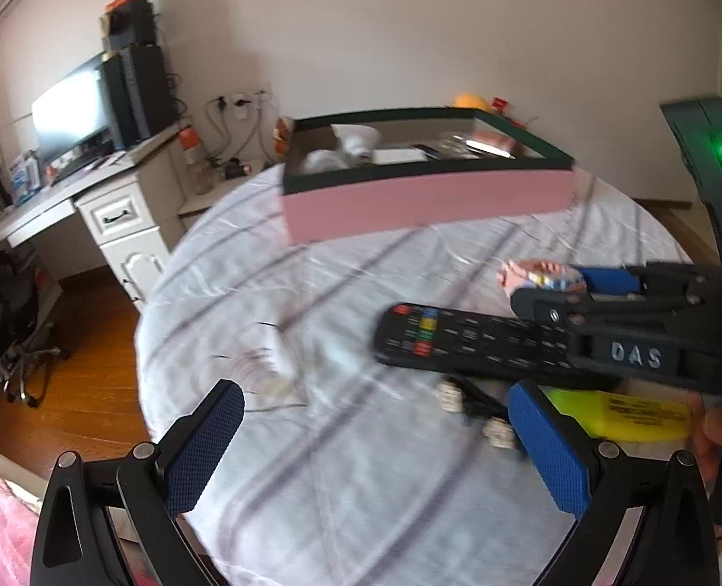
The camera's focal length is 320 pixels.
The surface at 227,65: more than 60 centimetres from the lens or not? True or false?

True

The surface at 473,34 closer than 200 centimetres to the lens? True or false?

True

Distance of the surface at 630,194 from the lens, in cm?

156.5 centimetres

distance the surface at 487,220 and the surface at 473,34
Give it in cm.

130.2 centimetres

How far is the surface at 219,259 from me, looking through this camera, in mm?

247 millimetres

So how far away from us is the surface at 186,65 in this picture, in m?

0.910 metres

